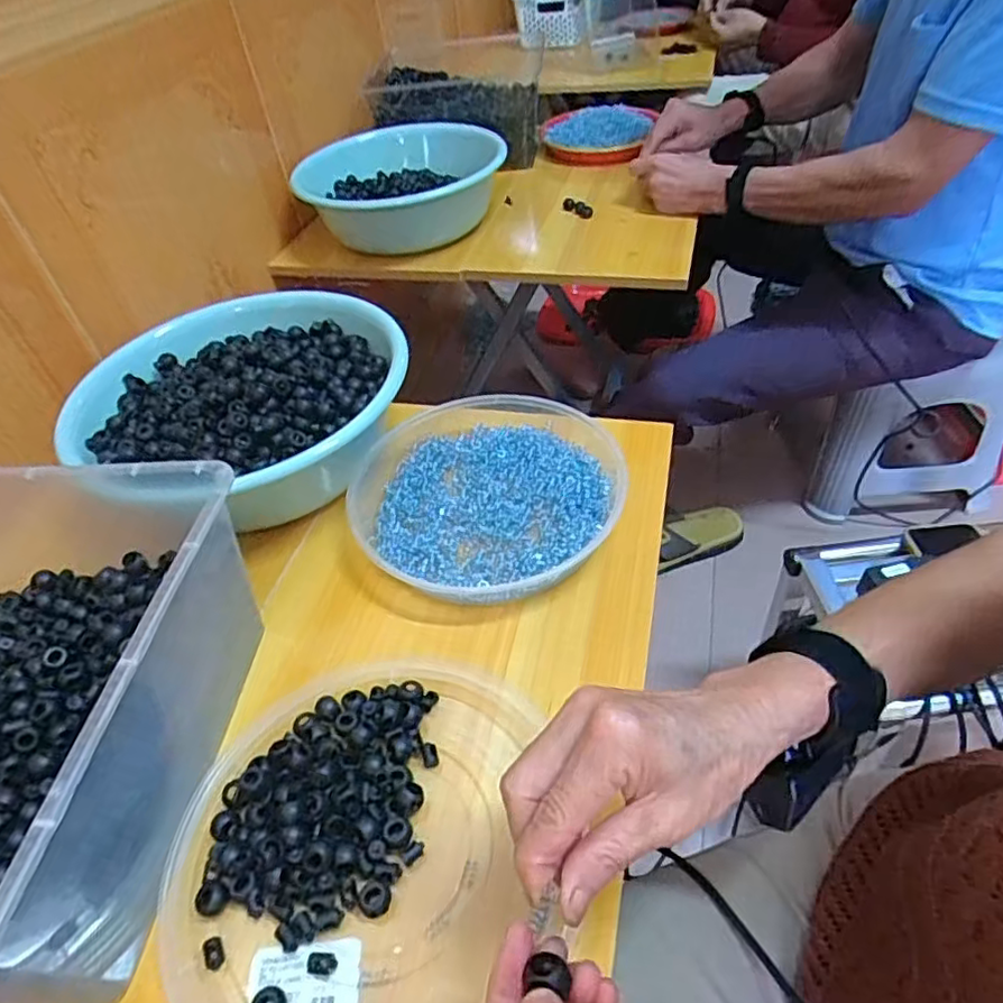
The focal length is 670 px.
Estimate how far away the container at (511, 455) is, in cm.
57.6
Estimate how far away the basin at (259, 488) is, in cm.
62.9
